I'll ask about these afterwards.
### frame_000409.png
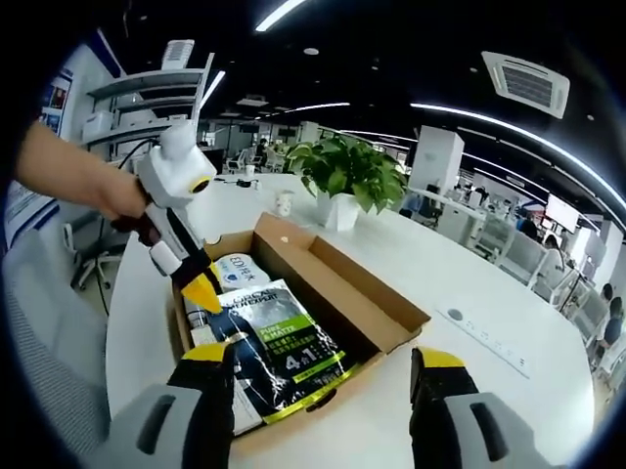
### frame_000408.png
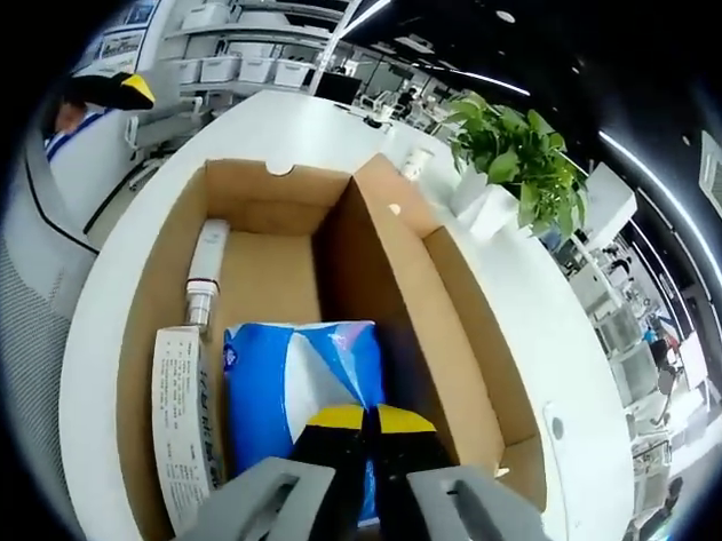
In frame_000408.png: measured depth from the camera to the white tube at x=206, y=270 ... 17 cm
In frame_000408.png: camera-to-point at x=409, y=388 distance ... 12 cm
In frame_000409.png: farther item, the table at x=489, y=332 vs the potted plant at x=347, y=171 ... the potted plant
